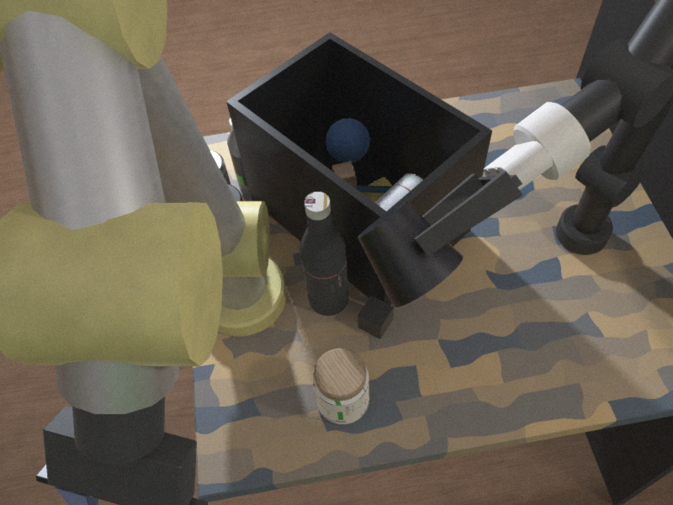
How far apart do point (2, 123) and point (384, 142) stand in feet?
5.34

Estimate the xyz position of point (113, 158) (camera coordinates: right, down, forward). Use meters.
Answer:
(-0.125, -0.053, 0.352)

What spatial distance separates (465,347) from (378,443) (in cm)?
18.3

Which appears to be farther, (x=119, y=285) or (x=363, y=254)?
(x=363, y=254)

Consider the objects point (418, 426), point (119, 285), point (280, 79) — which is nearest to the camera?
point (119, 285)

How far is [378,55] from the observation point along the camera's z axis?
218.1 cm

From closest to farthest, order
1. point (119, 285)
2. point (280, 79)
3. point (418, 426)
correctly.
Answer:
1. point (119, 285)
2. point (418, 426)
3. point (280, 79)

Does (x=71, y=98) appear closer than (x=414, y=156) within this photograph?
Yes

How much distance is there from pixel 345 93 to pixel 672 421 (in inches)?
30.21

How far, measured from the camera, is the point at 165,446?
430 millimetres

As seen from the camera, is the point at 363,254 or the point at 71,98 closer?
the point at 71,98

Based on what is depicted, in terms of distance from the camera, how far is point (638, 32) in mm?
583

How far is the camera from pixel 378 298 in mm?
906

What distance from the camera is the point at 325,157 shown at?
1.09m

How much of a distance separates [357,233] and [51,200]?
0.51 metres

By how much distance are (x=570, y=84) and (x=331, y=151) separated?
0.52 meters

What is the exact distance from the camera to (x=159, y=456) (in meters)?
0.42

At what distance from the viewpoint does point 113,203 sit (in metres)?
0.35

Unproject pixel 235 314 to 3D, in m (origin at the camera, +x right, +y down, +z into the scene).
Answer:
(-0.143, 0.088, 0.889)

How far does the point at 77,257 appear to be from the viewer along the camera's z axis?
333 millimetres

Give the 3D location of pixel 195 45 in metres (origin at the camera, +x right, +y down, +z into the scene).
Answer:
(-0.506, -0.742, 2.257)

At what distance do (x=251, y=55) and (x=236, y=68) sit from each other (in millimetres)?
80

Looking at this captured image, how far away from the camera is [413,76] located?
2112 millimetres
